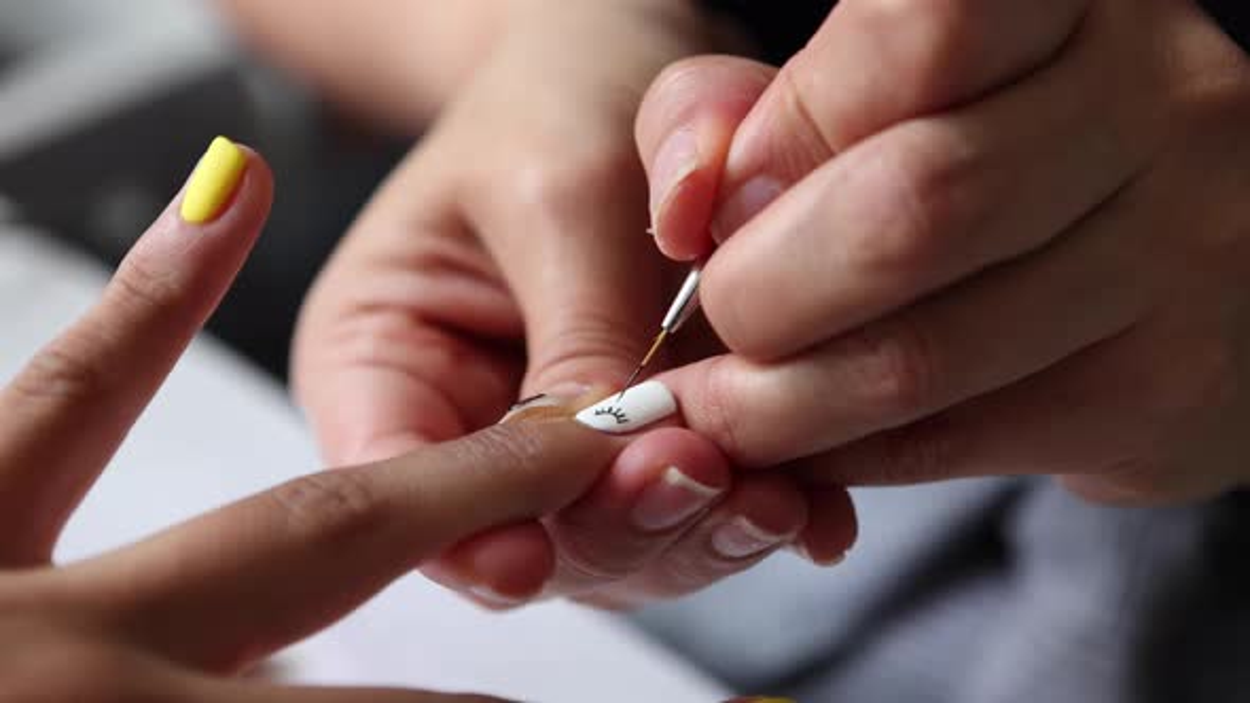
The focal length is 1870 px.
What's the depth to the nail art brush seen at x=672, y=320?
Roughly 24.4 cm.
